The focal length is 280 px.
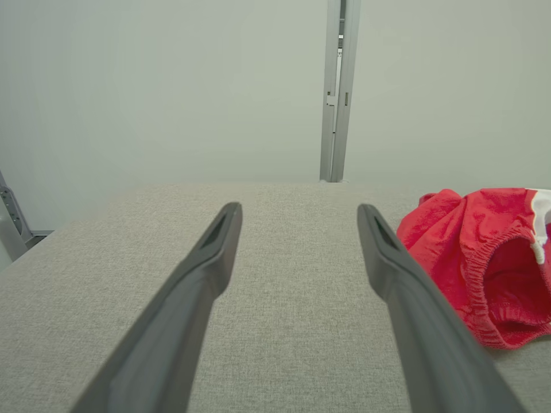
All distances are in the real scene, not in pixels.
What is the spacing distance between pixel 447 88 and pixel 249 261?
0.765 metres

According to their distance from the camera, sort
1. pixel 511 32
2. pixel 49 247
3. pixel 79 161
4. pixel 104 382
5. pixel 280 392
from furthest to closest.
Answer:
pixel 79 161, pixel 511 32, pixel 49 247, pixel 280 392, pixel 104 382

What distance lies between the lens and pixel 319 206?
17.30 inches

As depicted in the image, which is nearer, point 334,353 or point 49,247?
point 334,353

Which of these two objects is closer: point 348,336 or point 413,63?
point 348,336

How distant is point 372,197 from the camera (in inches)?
18.28

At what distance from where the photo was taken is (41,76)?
75.4cm

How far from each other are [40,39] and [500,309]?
107.5 centimetres

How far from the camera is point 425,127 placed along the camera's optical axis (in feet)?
2.588

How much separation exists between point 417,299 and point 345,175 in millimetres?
831

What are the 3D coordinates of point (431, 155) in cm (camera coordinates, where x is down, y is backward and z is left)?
(-15.8, -83.0, -48.4)

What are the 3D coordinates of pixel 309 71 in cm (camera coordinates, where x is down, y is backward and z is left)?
(-36.5, -73.4, -9.1)

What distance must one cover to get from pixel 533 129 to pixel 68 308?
1157 mm

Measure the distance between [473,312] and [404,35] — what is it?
730 mm

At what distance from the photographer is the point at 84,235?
0.406m

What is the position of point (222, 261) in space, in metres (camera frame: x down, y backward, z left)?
(0.016, -0.085, 0.016)

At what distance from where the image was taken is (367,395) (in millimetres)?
205

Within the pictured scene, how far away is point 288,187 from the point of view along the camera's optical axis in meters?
0.511

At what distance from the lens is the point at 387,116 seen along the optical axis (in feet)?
2.556

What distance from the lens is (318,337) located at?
244mm

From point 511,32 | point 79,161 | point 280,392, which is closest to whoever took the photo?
point 280,392

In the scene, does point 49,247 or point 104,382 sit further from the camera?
point 49,247

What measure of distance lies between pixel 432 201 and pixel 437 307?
0.254 m
